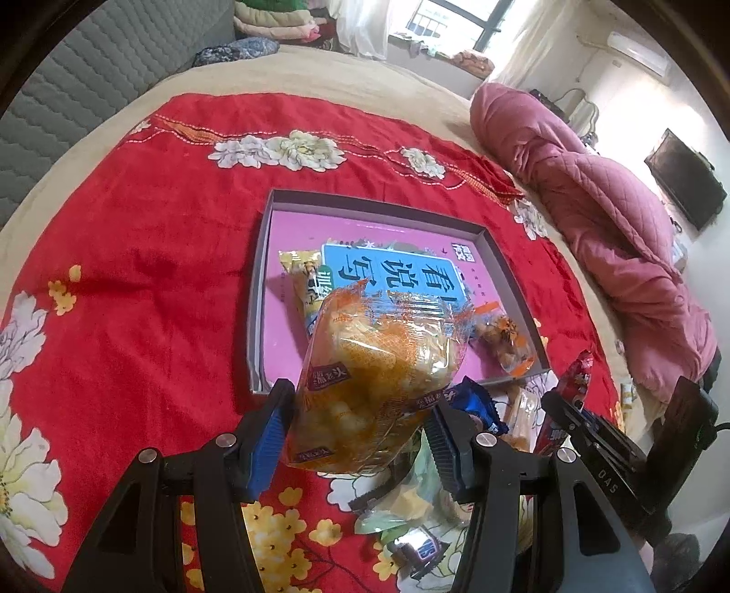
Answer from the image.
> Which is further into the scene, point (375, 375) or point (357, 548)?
Point (357, 548)
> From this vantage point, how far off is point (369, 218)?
~33 cm
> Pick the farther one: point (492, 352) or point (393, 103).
Point (393, 103)
